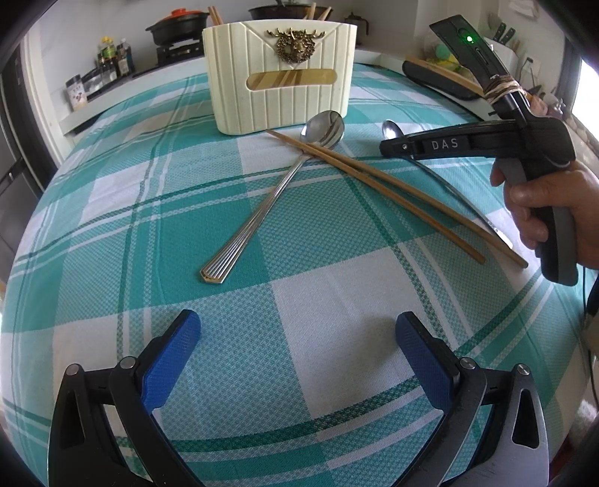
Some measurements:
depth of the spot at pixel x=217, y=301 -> 117 millimeters
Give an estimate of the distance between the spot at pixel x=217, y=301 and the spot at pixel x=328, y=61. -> 241 millimeters
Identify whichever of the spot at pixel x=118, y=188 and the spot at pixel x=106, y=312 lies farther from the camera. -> the spot at pixel x=118, y=188
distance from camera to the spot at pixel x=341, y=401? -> 88 millimeters
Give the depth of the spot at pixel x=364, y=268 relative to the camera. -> 129 millimeters
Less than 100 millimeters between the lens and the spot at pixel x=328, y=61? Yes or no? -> no
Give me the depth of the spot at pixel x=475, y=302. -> 114 millimeters
